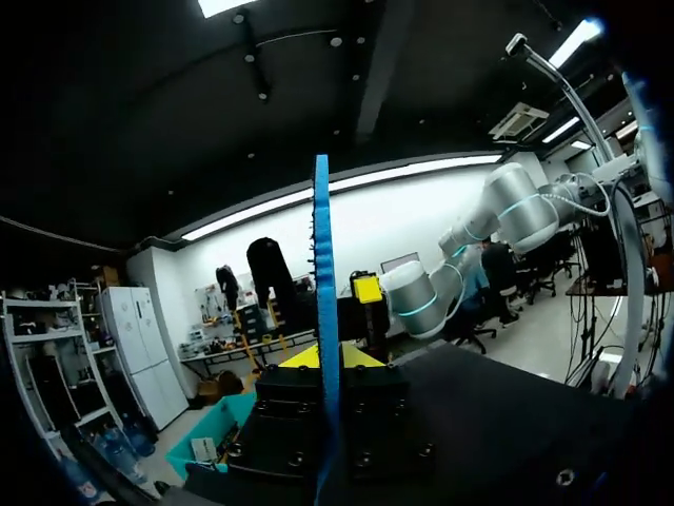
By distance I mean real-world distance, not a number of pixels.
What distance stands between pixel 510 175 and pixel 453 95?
3439 millimetres

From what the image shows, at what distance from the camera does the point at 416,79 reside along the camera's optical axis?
2.032 metres

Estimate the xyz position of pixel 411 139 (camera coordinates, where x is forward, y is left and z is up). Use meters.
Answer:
(3.144, -1.257, 1.954)

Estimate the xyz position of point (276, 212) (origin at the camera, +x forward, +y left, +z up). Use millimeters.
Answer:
(3397, 928, 727)

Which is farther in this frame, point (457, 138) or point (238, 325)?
point (457, 138)

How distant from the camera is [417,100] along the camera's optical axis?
2.479 metres

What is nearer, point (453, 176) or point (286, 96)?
point (286, 96)

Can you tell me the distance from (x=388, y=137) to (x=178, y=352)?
465.2 cm

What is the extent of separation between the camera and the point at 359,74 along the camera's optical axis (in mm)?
1698

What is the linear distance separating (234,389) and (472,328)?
339.7 cm

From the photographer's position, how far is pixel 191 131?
1.874 m

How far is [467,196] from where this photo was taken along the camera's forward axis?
3.552 meters

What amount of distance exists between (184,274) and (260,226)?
1.637 metres

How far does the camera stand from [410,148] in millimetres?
3140

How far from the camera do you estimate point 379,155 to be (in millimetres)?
3108

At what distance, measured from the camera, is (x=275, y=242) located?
7.558ft
